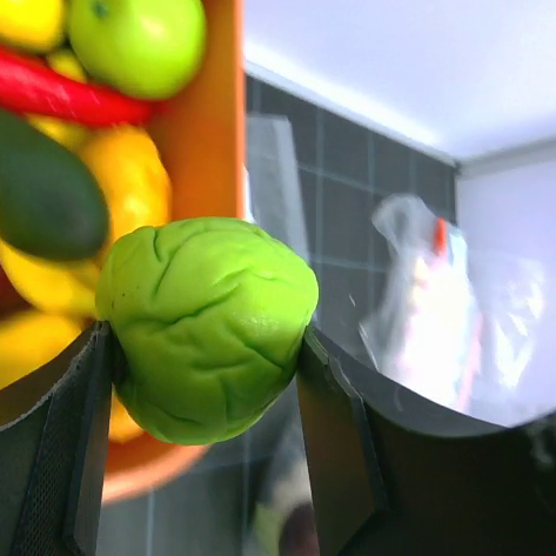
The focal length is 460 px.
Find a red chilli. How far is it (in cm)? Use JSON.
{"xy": [5, 81], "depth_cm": 23.7}
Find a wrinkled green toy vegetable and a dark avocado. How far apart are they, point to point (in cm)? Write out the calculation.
Wrinkled green toy vegetable: pixel (205, 327), depth ≈ 11.7 cm
Dark avocado: pixel (29, 180), depth ≈ 22.0 cm
Gap in the image plane ≈ 10.5 cm
Depth gap = 22.0 - 11.7 = 10.3 cm
Distance = √(gap in the image plane² + depth gap²) = √(10.5² + 10.3²) = 14.7 cm
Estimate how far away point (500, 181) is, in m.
0.771
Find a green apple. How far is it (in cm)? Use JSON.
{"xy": [134, 33], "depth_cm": 24.8}
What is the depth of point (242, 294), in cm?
11.8
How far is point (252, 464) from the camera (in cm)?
47.3
